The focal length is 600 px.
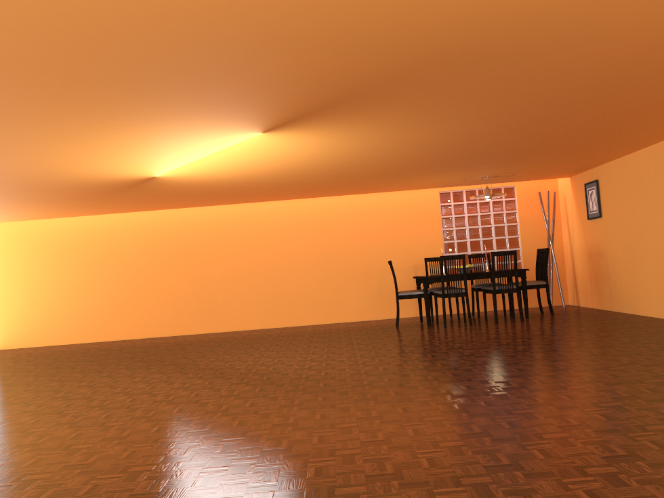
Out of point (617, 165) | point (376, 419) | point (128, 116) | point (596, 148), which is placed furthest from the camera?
point (617, 165)

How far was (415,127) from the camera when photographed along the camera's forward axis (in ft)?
14.2

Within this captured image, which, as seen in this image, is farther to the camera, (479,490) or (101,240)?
(101,240)

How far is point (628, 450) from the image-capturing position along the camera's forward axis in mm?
2181

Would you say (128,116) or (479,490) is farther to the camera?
(128,116)

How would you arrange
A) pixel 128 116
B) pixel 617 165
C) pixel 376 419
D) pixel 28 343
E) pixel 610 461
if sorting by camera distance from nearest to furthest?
pixel 610 461
pixel 376 419
pixel 128 116
pixel 617 165
pixel 28 343

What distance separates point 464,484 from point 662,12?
2.09m

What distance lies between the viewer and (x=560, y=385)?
3.33 metres

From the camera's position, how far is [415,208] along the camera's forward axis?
839 cm

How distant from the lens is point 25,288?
27.5 feet

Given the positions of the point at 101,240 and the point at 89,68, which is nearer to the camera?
the point at 89,68

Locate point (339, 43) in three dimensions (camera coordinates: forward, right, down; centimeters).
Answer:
(259, 3, -89)

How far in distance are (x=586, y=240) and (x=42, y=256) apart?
7.31 meters

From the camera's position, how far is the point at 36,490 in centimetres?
227

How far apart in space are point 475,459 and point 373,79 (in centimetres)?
192

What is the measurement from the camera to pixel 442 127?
437 centimetres

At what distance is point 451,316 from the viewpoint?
308 inches

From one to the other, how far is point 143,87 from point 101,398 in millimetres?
2190

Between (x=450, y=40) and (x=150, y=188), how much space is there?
4177 mm

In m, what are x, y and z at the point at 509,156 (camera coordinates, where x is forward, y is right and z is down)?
(5.92, 1.75, -0.91)

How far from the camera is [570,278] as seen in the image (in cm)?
821

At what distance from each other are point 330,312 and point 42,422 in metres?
5.16

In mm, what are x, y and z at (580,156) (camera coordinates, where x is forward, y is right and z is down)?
(6229, 2577, -963)
